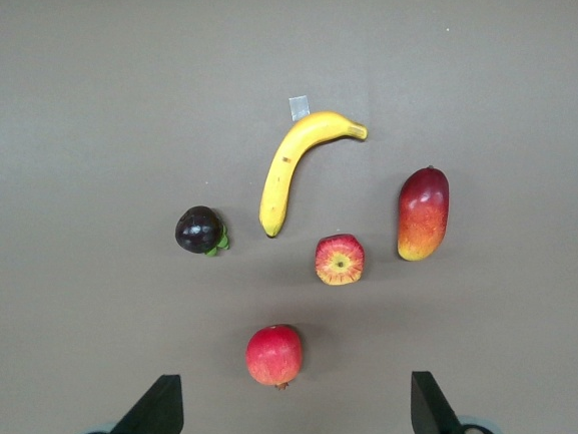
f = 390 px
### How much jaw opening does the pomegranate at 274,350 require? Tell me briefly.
The pomegranate at 274,350 measures 7.5 cm across.

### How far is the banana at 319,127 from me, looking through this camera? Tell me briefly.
The banana at 319,127 lies at roughly 48.7 cm from the camera.

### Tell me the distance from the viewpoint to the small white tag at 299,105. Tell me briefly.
The small white tag at 299,105 is at a depth of 51.7 cm.

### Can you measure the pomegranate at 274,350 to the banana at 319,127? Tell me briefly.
The 3D distance between the pomegranate at 274,350 and the banana at 319,127 comes to 29.3 cm.

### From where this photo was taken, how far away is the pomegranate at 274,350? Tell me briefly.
The pomegranate at 274,350 lies at roughly 50.9 cm from the camera.

